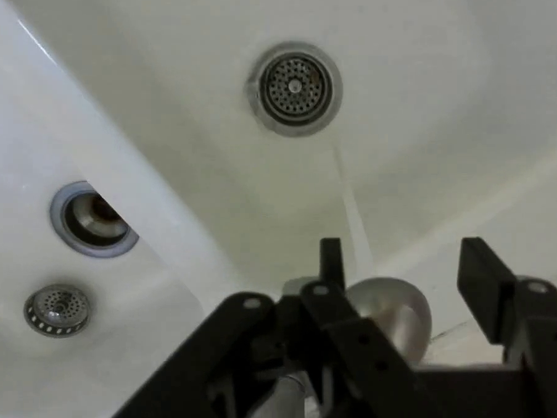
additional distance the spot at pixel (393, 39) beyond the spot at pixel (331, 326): 0.42 metres.
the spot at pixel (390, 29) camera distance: 0.51 metres.
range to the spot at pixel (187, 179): 0.58 metres.
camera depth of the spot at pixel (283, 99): 0.56 metres.
